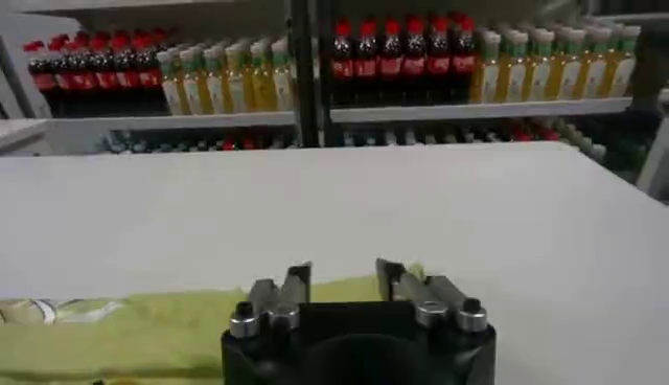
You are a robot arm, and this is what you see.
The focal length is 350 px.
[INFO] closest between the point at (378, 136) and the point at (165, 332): point at (165, 332)
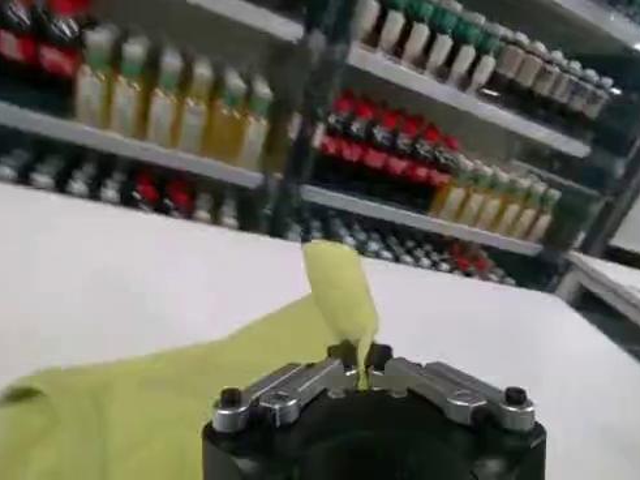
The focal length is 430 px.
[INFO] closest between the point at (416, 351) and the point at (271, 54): point at (416, 351)
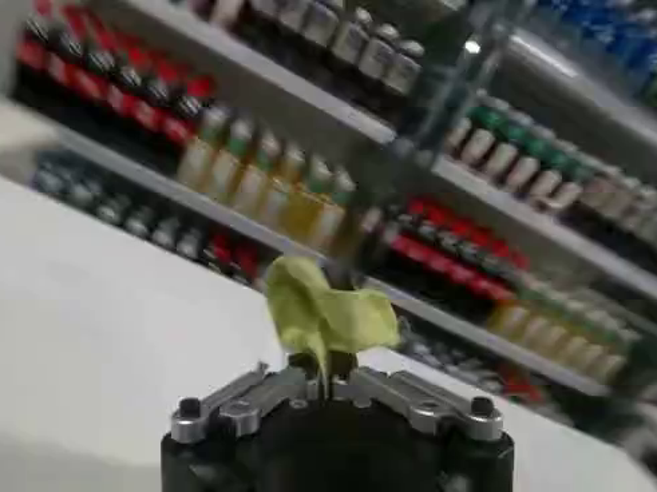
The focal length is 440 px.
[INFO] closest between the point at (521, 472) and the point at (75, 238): point at (75, 238)
